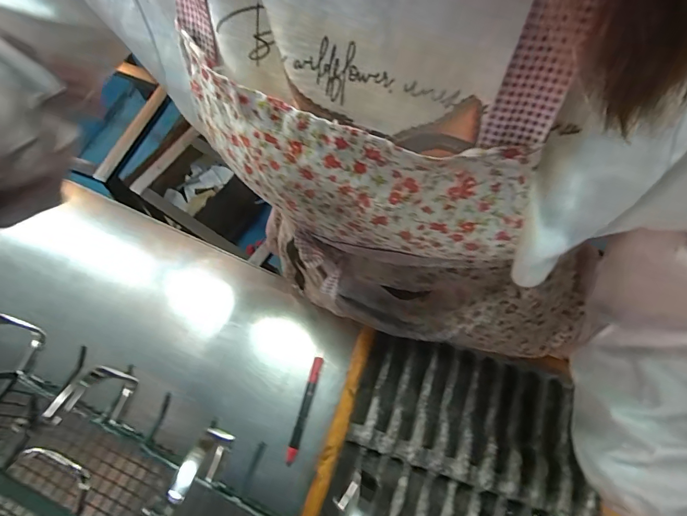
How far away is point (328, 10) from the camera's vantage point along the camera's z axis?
0.17 m

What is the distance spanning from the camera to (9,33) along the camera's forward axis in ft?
0.88

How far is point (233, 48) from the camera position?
19.2 cm

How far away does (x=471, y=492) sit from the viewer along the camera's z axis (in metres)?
0.56

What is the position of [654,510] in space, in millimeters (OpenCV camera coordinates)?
(214, 174, 277)

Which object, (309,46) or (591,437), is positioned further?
(591,437)

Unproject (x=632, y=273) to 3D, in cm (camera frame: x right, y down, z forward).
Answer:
(21.2, 1.1, 29.5)

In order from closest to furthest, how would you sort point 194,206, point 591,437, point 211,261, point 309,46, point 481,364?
1. point 309,46
2. point 591,437
3. point 481,364
4. point 211,261
5. point 194,206

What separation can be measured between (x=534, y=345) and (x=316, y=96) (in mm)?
434

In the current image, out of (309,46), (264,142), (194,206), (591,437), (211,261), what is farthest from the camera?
(194,206)

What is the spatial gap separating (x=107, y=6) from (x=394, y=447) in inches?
21.63

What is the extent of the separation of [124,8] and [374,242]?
0.19 meters

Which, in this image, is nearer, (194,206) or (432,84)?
(432,84)

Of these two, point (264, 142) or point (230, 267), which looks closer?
point (264, 142)

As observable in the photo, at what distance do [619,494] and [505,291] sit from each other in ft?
0.62

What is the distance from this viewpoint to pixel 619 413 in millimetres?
305

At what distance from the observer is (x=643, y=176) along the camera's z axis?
180 millimetres

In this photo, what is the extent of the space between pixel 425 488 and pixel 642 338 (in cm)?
38.6

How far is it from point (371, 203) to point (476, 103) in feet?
0.22

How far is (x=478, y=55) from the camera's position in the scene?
6.65 inches

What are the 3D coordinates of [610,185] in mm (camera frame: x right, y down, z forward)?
(125, -34, 188)

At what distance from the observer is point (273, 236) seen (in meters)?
0.63

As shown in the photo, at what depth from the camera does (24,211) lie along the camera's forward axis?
0.28 m
